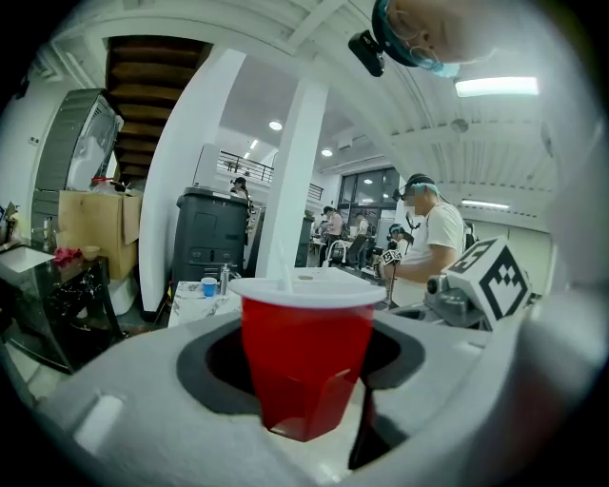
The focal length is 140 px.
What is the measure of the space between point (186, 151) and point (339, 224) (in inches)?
106.87

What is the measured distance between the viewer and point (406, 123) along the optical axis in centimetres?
147.3

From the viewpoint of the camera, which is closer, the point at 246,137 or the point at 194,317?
the point at 194,317

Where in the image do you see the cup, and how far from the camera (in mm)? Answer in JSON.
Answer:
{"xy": [304, 367], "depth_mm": 60}

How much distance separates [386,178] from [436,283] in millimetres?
5965

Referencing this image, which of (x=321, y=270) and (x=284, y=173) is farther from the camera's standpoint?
(x=321, y=270)

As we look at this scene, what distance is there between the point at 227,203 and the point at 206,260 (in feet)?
1.541

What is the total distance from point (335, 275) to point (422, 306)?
1184 mm

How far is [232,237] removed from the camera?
109.1 centimetres

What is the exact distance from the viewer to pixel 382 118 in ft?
4.921

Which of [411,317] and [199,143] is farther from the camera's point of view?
[199,143]

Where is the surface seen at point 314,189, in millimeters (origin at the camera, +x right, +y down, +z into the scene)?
(369, -1903, 5169)

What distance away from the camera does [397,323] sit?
7.0cm

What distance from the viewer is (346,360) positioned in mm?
65

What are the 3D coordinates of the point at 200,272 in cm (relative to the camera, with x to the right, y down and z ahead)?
(-79.5, 24.3, 94.2)

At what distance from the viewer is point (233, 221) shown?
1075mm

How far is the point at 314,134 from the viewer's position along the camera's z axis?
3.115 feet

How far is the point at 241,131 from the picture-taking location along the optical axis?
3.859 metres
